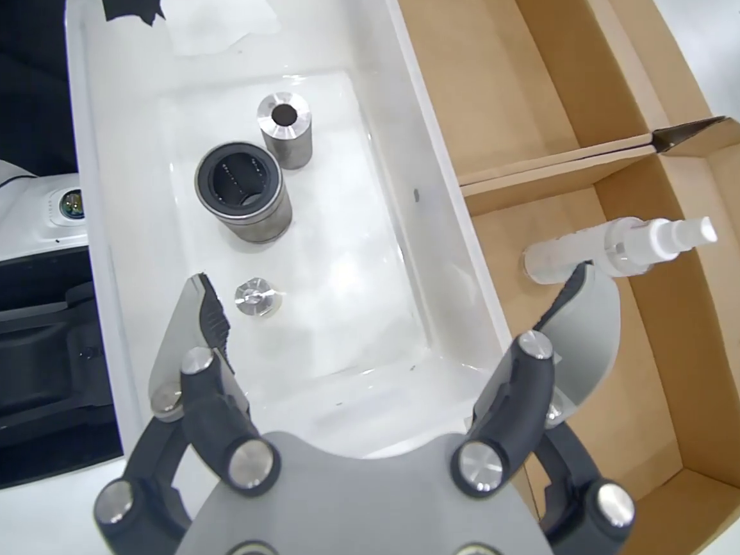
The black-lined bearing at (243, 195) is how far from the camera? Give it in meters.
0.244
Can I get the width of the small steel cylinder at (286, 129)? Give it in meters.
0.034
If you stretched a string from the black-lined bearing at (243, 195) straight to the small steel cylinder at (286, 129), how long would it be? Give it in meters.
0.067
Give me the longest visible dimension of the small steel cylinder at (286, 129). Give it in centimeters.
5.8
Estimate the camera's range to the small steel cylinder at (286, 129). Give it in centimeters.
21.4
